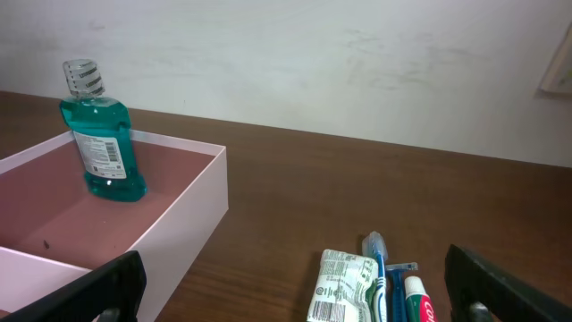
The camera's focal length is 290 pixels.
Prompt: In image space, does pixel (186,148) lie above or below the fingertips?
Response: Pixel (186,148) appears above the fingertips in the 2D image.

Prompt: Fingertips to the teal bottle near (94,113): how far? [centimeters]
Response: The teal bottle near (94,113) is 30.9 cm away.

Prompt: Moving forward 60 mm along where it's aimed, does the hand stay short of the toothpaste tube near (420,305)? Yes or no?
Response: yes

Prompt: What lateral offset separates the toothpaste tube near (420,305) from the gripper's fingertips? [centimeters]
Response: Close to 12.0 cm right.

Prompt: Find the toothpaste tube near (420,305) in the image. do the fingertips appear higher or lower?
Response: In the image, the fingertips appear higher than the toothpaste tube near (420,305).

